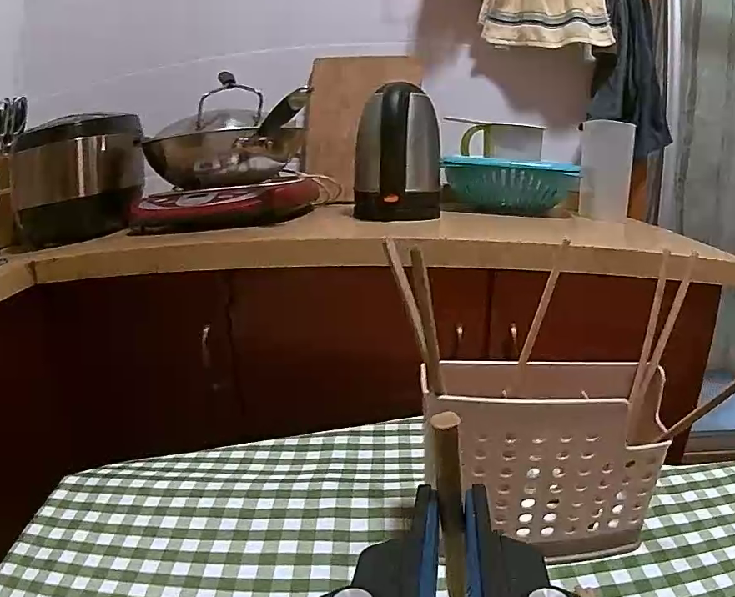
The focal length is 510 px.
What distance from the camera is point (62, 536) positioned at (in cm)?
37.5

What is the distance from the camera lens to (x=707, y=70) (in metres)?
1.278

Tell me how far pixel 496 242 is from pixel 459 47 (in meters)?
0.706

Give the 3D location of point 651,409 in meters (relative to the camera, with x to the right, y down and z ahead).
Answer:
(0.218, 0.082, 0.347)

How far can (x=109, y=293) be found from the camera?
2.380ft

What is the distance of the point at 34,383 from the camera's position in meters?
0.725

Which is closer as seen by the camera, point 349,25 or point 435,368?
point 435,368

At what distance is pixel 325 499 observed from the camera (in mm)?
435

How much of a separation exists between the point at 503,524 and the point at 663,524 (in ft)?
0.554

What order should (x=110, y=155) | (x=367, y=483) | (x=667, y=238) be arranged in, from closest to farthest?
(x=367, y=483) → (x=667, y=238) → (x=110, y=155)

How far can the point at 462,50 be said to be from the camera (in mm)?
1113

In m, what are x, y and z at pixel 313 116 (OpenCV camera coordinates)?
(-0.135, -0.425, 1.145)

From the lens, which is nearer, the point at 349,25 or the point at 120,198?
the point at 120,198

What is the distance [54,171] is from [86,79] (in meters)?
0.586

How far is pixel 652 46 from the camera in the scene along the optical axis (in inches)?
38.23

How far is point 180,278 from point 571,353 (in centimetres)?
57.3

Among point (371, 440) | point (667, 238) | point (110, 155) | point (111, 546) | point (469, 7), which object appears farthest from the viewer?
point (469, 7)

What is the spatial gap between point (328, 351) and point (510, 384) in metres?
0.391

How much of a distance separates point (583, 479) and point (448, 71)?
1051 mm

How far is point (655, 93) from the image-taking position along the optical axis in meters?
0.999

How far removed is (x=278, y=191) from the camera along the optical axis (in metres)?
0.829

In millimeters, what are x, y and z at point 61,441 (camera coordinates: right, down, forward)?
(-562, 227, 782)
